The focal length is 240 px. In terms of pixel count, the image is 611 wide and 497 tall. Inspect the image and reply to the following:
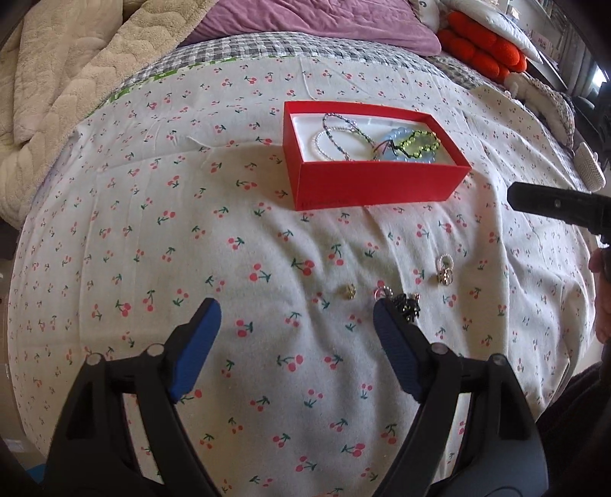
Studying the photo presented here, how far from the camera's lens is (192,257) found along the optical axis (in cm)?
17.3

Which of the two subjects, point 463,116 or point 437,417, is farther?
point 463,116

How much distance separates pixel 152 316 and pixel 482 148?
0.503m

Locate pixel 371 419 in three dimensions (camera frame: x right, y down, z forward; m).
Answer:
(0.054, 0.126, 0.124)

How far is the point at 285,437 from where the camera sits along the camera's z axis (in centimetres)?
11.4

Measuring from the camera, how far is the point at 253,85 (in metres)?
0.292

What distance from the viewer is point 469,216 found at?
213 mm

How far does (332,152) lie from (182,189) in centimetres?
14.2

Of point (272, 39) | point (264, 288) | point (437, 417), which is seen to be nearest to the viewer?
point (437, 417)

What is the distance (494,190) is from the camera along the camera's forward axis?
215 millimetres

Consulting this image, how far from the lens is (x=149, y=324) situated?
0.481 feet

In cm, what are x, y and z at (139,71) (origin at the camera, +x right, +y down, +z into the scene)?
(-30.5, -33.3, 29.2)

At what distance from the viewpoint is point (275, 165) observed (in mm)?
230

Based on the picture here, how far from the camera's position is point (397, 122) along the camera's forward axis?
0.729 feet

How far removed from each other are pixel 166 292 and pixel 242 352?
0.075m

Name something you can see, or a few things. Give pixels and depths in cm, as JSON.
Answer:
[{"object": "cherry-print sheet", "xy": [191, 249], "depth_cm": 17.6}]

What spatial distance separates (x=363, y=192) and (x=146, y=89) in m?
0.365

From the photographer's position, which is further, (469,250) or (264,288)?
(469,250)
